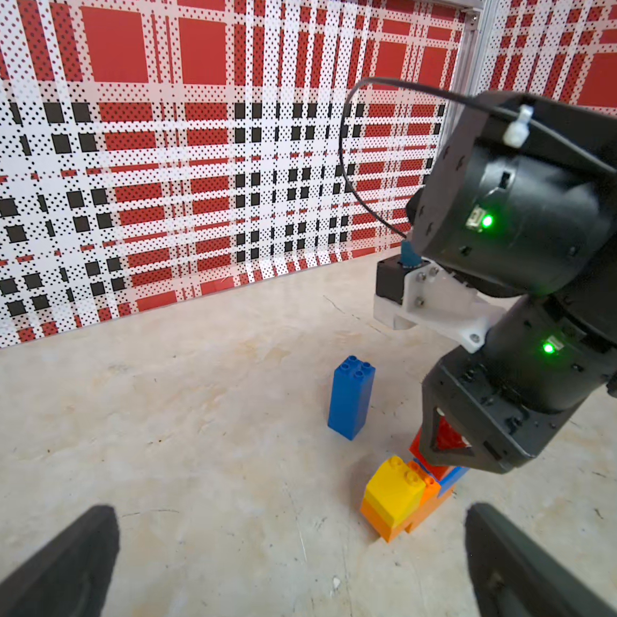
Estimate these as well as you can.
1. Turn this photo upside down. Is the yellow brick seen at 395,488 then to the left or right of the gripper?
Left
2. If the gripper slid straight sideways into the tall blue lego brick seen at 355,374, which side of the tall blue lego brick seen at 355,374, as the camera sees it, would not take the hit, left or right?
Right
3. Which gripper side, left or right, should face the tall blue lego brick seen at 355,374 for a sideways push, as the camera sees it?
Right
